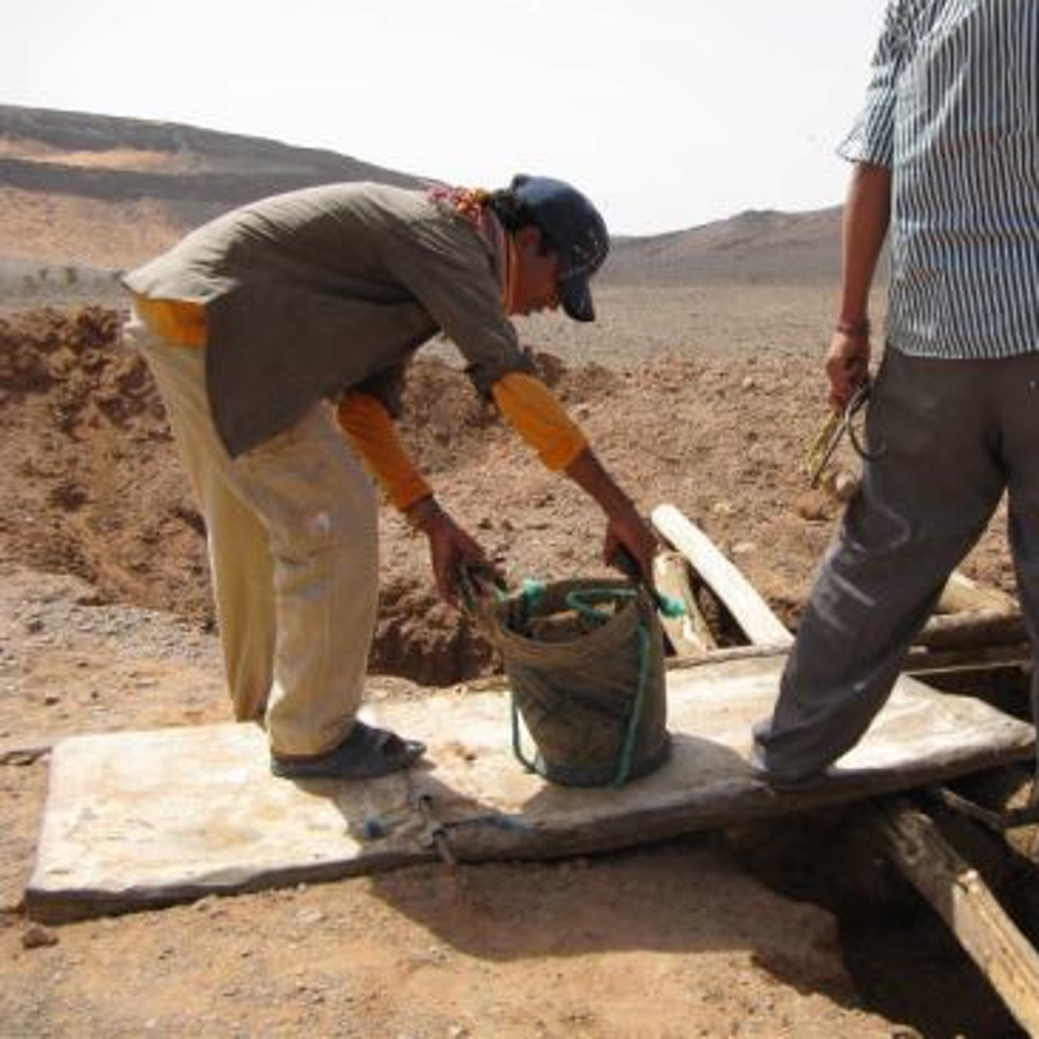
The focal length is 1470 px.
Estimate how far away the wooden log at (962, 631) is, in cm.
494.5
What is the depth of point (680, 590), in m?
5.543
